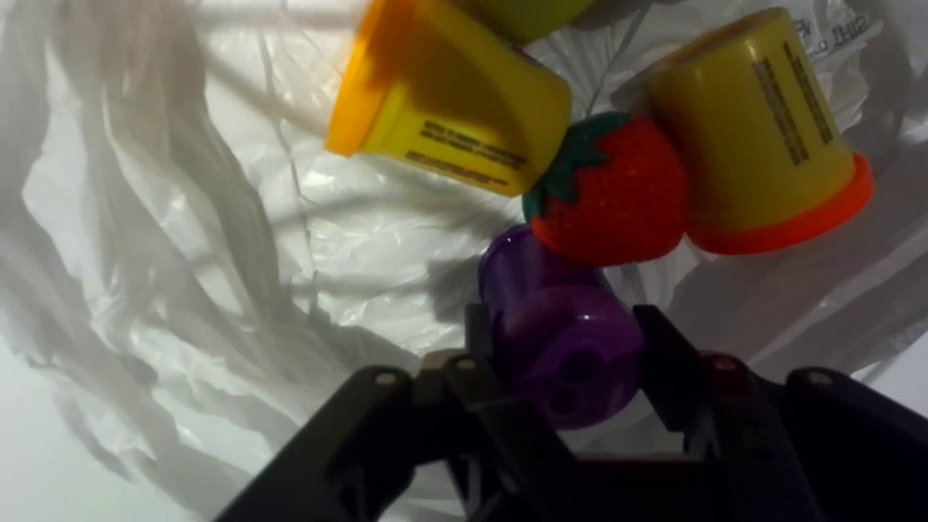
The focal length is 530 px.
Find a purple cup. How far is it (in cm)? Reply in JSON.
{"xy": [573, 355], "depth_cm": 14.0}
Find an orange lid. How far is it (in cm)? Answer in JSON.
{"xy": [370, 80], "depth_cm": 12.2}
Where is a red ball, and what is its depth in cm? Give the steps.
Location: (623, 196)
Edge pixels: (573, 259), (661, 129)
Size in pixels = √((661 − 573)² + (259 − 129)²) = 157 px
True size ≈ 4.2 cm
Distance from the camera = focal length × true size / size in pixels = 530 × 4.2 / 157 = 14.2 cm
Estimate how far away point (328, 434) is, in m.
0.10
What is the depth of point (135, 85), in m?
0.14
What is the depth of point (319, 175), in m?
0.18
